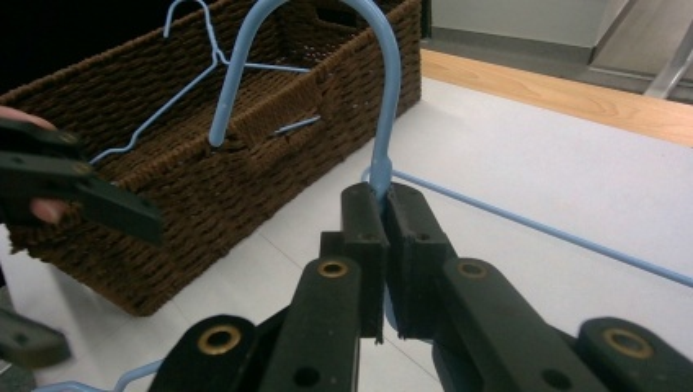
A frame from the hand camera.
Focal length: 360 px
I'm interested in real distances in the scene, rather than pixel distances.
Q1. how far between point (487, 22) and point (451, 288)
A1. About 193.7 cm.

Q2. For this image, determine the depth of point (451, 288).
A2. About 6.7 cm.

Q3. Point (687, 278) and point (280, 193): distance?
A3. About 31.2 cm.

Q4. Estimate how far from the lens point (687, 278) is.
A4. About 23.3 cm.

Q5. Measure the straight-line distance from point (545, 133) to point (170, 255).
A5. About 36.3 cm.

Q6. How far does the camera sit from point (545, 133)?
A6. About 35.3 cm.

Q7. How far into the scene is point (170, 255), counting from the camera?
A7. About 28.4 cm.

